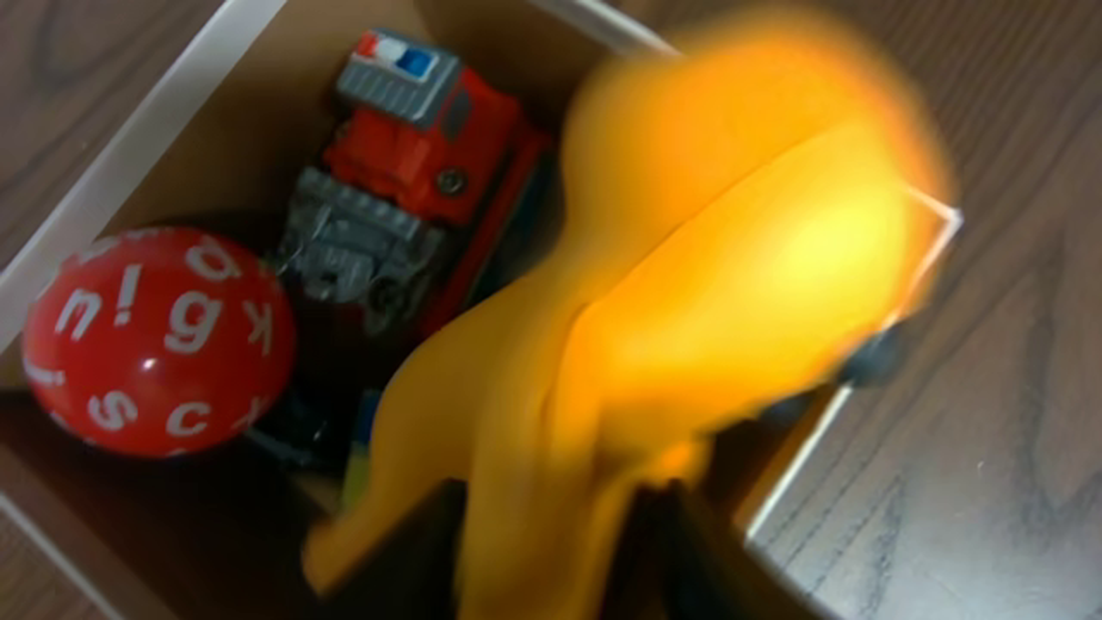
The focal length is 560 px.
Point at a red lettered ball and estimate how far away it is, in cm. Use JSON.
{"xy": [159, 329], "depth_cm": 13.4}
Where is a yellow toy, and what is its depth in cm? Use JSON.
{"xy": [751, 152], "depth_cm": 8.6}
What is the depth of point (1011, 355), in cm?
20.7
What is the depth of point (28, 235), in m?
0.263
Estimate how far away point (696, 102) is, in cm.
9.0
